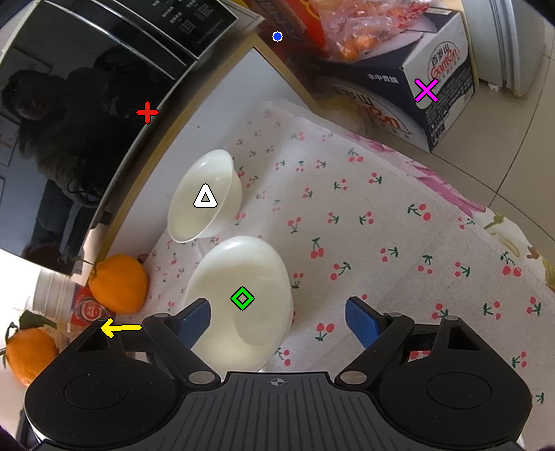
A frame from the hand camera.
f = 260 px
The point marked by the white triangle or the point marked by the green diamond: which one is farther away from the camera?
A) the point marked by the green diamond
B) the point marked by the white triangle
B) the point marked by the white triangle
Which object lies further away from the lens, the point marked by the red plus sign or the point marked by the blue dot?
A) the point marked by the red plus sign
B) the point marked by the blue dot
B) the point marked by the blue dot
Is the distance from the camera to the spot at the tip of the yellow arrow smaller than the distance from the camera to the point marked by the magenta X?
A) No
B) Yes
B) Yes
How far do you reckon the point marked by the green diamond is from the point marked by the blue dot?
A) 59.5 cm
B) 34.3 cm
A) 59.5 cm
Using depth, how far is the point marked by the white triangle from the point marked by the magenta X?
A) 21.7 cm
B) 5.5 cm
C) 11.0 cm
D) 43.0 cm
D) 43.0 cm
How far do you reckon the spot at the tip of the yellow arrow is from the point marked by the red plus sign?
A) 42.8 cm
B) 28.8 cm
B) 28.8 cm
